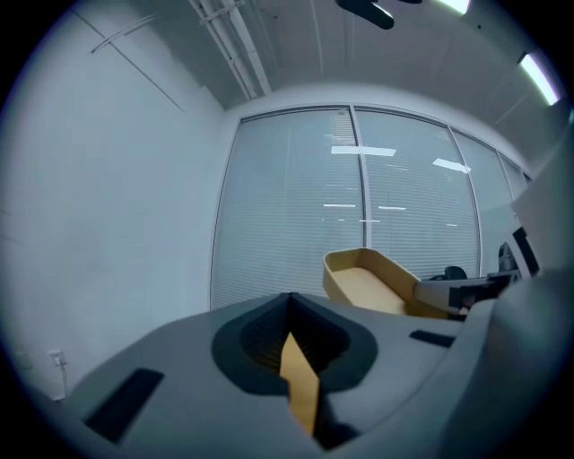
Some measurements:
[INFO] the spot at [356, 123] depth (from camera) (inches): 30.2
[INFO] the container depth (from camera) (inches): 6.8
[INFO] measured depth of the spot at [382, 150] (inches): 28.2
